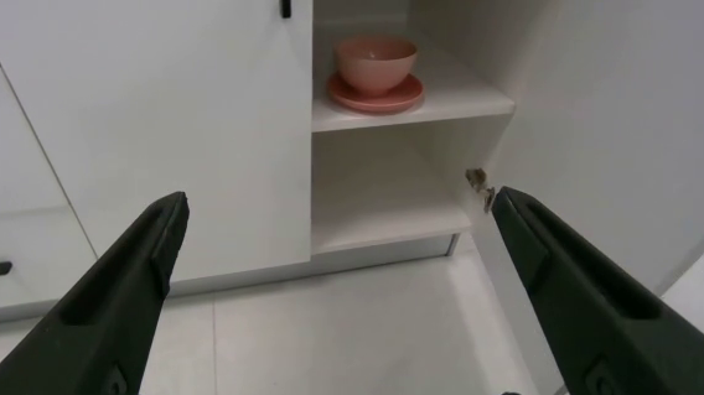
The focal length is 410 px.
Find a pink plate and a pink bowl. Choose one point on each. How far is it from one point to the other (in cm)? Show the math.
Pink plate: at (403, 97), depth ≈ 69.7 cm
Pink bowl: at (367, 48), depth ≈ 75.9 cm
Gap in the image plane ≈ 12.4 cm
Depth gap = 75.9 − 69.7 = 6.2 cm
Straight-line distance = √(gap in the image plane² + depth gap²) = √(12.4² + 6.2²) = 13.9 cm
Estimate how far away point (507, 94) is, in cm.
73.5
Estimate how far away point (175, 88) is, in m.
0.559
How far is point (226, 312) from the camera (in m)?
0.858
